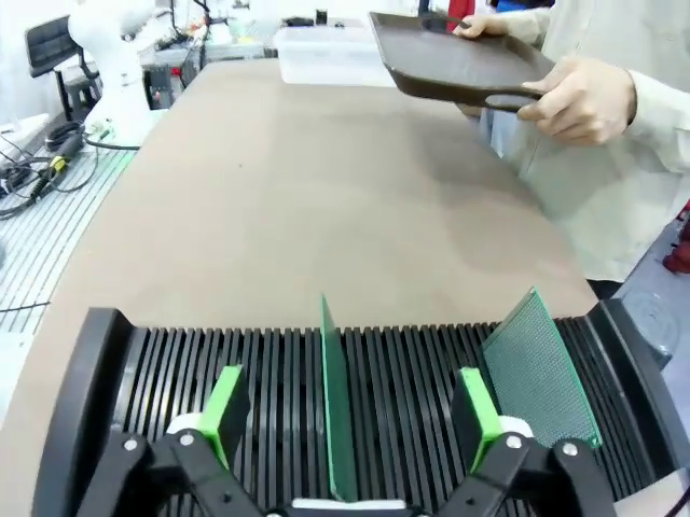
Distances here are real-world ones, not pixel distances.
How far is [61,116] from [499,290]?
3703mm

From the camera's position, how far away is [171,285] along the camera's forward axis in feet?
1.159

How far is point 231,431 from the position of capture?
116mm

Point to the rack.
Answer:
(217, 367)

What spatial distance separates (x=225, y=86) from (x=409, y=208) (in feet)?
1.858

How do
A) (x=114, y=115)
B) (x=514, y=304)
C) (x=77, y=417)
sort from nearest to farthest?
(x=77, y=417) → (x=514, y=304) → (x=114, y=115)

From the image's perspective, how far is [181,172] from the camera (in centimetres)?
50.0

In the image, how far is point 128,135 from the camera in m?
0.836

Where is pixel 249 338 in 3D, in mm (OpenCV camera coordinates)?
(-74, 53, 293)

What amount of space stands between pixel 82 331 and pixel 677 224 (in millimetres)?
3351

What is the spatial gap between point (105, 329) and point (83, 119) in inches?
130.12

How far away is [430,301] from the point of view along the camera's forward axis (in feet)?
1.182

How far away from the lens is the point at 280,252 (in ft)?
1.297

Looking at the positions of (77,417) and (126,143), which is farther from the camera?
(126,143)

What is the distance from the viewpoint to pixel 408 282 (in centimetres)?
37.5

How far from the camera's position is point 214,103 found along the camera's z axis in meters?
0.693

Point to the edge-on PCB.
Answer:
(336, 400)

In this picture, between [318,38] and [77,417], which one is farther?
[318,38]

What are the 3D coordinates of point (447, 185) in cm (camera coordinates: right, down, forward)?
(14.2, -11.7, 51.0)
